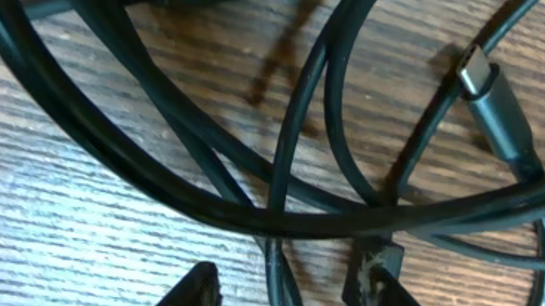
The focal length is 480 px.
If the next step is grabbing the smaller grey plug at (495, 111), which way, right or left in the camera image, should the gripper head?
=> Right.
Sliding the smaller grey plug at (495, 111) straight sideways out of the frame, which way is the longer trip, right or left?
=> Left.
